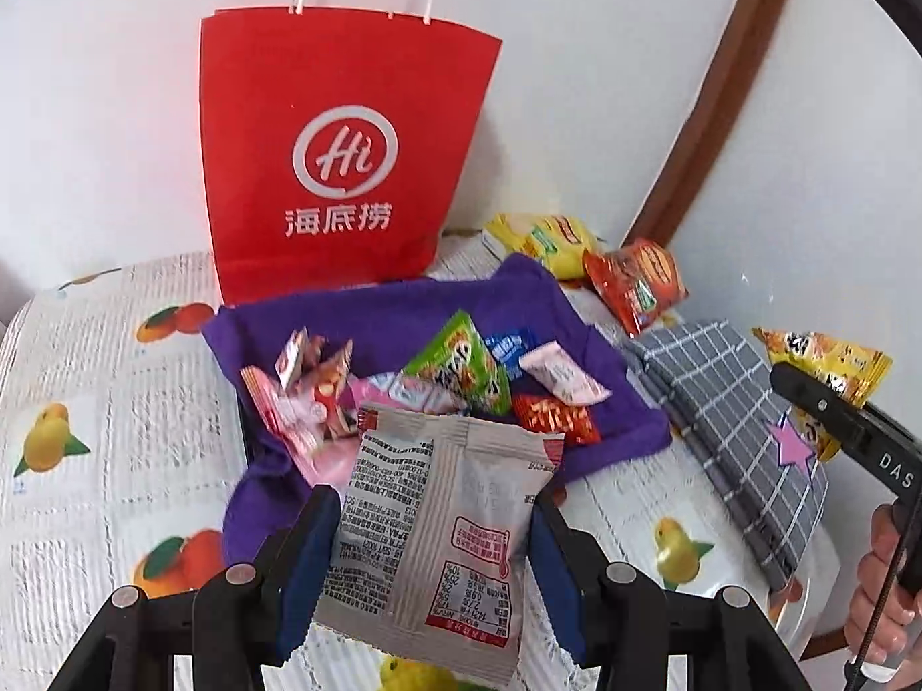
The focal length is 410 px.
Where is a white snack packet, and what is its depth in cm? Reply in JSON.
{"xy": [427, 566], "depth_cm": 10.7}
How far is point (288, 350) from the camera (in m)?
0.258
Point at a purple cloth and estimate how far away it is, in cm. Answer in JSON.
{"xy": [389, 322], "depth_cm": 36.9}
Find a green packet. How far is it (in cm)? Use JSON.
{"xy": [456, 361], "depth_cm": 31.1}
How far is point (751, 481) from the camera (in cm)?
31.4
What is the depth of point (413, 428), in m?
0.129
